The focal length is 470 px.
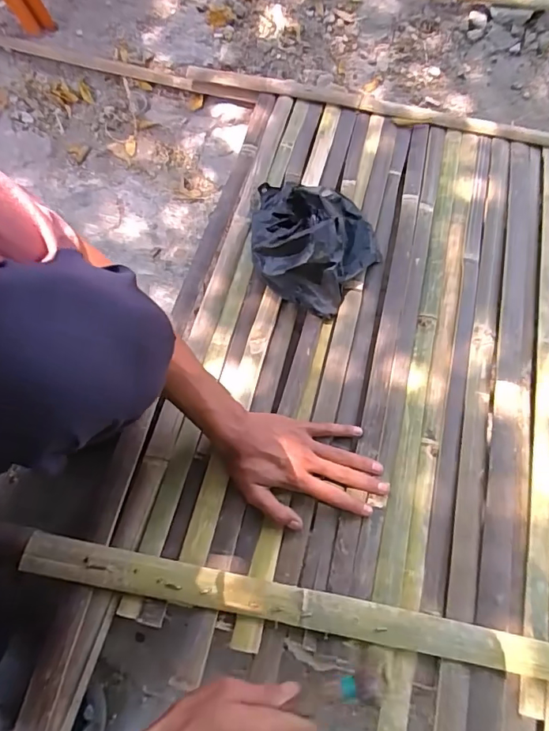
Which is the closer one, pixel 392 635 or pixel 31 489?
pixel 392 635

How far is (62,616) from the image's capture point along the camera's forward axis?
548 millimetres

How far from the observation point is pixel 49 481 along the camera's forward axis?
2.240 feet

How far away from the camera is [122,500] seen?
0.60 m

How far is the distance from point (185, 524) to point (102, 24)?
1049mm

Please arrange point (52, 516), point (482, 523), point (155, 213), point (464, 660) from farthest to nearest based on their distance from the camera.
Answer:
1. point (155, 213)
2. point (52, 516)
3. point (482, 523)
4. point (464, 660)

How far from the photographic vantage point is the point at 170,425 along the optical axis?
620 millimetres

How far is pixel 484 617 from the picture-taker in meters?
0.53

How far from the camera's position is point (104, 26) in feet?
3.20

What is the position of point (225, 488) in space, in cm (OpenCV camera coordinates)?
(-5.8, 14.5, 58.3)

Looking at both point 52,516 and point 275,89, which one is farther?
point 275,89

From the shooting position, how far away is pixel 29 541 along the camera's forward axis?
565mm

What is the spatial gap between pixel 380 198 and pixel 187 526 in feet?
1.92

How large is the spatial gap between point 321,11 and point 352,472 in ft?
3.17

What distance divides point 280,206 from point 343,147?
0.604ft

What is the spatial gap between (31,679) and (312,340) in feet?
1.61

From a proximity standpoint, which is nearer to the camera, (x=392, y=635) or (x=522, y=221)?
(x=392, y=635)

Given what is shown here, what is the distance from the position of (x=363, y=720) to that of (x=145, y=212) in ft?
2.65

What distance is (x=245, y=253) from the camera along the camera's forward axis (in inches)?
28.28

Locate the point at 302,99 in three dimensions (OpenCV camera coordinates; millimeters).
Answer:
(56, -513, 853)

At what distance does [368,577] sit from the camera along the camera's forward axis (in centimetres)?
54.9

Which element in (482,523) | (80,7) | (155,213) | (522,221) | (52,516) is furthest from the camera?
(80,7)

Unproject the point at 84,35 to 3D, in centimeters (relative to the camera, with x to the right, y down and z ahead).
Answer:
(-41.2, -72.6, 98.9)
